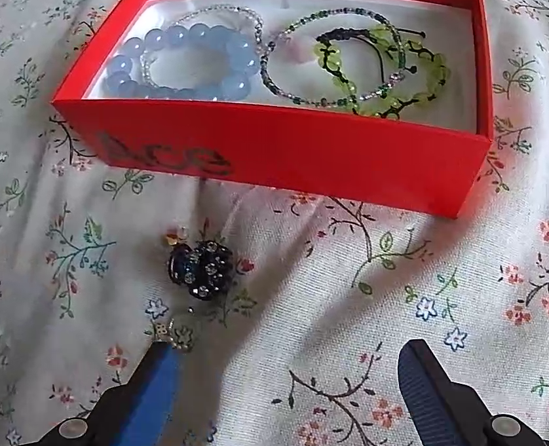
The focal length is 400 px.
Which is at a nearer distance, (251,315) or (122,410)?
(122,410)

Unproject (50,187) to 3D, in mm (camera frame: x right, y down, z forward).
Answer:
(-124, -21, 199)

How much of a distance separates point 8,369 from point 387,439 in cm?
17.8

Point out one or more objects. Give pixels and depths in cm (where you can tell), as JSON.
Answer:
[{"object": "dark jewelry", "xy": [202, 268], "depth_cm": 15.9}, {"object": "charm", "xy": [175, 334]}]

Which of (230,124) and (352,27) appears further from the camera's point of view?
(352,27)

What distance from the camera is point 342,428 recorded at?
133 mm

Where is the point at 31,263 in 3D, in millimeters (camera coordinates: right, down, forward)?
(-129, 20, 185)

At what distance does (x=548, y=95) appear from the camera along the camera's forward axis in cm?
18.1

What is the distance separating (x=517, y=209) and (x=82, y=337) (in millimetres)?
205

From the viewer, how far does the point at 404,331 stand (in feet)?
0.474

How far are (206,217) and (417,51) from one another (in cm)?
11.9

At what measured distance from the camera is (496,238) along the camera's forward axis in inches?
5.98

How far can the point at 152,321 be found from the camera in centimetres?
16.7

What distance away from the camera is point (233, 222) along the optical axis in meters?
0.175

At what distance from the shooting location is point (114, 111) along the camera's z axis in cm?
15.2

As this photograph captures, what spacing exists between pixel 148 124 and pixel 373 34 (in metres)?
0.102

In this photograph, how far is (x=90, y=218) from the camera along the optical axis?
0.189m

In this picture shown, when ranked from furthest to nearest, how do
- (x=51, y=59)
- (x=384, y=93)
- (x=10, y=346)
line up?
1. (x=51, y=59)
2. (x=10, y=346)
3. (x=384, y=93)
